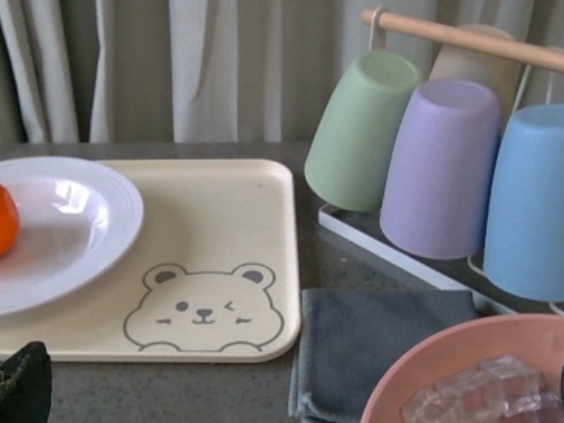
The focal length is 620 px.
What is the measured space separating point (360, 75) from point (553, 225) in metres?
0.160

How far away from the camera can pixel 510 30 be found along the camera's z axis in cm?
60.8

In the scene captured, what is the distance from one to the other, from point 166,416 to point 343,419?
0.349 feet

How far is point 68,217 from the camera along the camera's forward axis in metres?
0.553

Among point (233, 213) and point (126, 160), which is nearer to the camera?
point (233, 213)

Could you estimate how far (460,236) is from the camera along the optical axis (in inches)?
16.20

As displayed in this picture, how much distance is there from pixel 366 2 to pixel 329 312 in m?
0.322

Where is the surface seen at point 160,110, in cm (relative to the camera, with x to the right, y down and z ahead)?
(-13.6, -11.3, 68.9)

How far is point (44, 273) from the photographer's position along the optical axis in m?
0.483

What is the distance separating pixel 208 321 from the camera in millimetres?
440

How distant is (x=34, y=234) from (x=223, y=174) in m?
0.194

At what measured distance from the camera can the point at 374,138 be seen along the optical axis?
43.7 cm

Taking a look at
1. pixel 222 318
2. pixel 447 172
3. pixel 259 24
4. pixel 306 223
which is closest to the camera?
pixel 447 172

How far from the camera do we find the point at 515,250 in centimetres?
37.9

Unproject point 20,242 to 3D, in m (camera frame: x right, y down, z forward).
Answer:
(-0.224, 0.027, 0.519)

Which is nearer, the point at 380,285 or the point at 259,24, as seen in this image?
the point at 380,285

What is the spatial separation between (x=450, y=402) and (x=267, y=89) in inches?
17.36

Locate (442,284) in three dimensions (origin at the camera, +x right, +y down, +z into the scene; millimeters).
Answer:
(121, 55, 469)

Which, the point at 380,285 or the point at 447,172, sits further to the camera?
the point at 380,285

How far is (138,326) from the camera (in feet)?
1.435

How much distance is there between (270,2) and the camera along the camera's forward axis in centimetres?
60.6

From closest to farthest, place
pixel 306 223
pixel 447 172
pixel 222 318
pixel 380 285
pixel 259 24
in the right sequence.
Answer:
pixel 447 172
pixel 222 318
pixel 380 285
pixel 306 223
pixel 259 24

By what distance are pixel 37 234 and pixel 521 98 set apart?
0.414 meters
